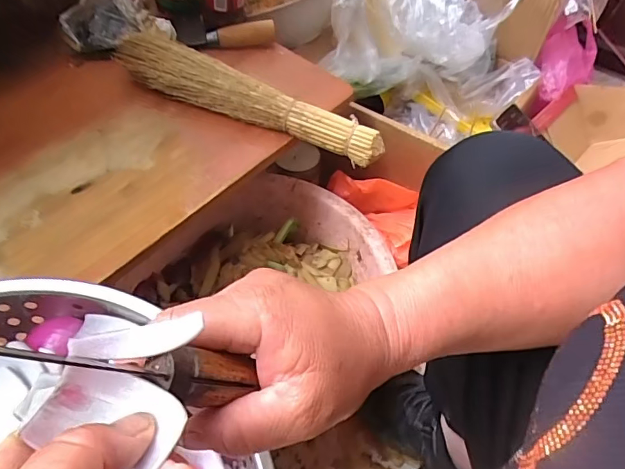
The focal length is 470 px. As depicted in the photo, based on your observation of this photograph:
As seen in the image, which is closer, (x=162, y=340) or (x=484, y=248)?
(x=162, y=340)

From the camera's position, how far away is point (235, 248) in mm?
703

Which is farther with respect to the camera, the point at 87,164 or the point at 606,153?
the point at 606,153

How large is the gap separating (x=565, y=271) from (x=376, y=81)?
0.597 metres

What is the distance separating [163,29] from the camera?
2.147 feet

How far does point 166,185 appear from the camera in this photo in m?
0.535

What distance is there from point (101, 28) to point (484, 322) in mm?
632

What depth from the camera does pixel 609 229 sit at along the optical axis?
0.265 metres

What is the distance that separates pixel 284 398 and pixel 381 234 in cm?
47.8

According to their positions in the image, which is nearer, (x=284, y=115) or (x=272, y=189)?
(x=284, y=115)

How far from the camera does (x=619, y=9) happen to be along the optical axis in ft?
4.185

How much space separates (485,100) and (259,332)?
2.597 ft

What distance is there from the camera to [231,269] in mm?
692

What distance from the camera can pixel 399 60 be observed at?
0.824 meters

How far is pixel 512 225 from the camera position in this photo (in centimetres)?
28.2

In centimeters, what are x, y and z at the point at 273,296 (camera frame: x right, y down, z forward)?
(-1.8, 2.9, 21.6)

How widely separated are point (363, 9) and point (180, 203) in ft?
1.288

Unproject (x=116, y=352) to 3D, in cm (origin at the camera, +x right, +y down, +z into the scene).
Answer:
(-7.8, 4.7, 18.8)

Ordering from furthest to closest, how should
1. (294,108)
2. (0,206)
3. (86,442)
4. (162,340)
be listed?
(294,108), (0,206), (162,340), (86,442)

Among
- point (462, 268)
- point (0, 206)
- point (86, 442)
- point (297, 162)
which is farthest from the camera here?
point (297, 162)

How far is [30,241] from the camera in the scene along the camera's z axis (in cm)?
47.1

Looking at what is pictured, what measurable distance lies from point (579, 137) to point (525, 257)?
29.28 inches

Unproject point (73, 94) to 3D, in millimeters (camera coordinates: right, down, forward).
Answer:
(-310, -182, 608)
